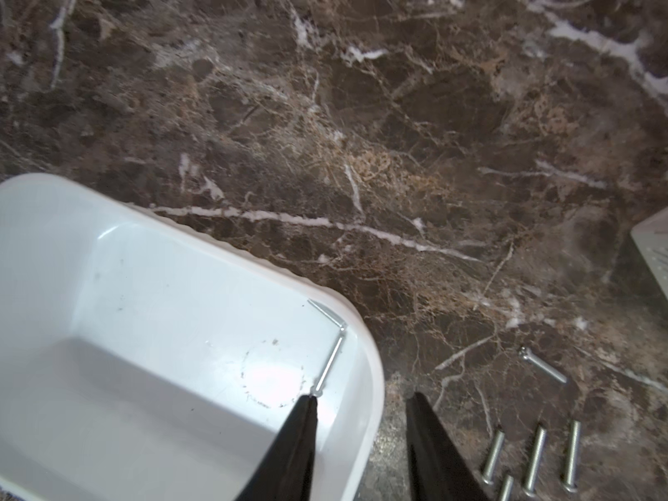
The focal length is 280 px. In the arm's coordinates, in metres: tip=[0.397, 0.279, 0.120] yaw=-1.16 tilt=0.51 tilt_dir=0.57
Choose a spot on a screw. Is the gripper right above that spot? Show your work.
Screw: pixel (525, 352)
Spot straight below the gripper: (371, 333)
Error right in the picture ≈ 0.102 m
Error up in the picture ≈ -0.007 m
Picture right, in the arm's axes = (cos(yaw), sin(yaw)) = (cos(-1.16), sin(-1.16)) = (0.399, -0.917)
Picture up, in the arm's axes = (-sin(yaw), cos(yaw)) = (0.917, 0.399)
Move = error right * picture right + error up * picture up = 0.102 * (0.399, -0.917) + (-0.007) * (0.917, 0.399) = (0.034, -0.096) m
Target = tip + move = (0.397, 0.279) + (0.034, -0.096) = (0.431, 0.183) m
Distance to move = sqrt(0.034^2 + (-0.096)^2) = 0.102 m
Lined up (within 0.02 m)? 0.102 >= 0.02, so no
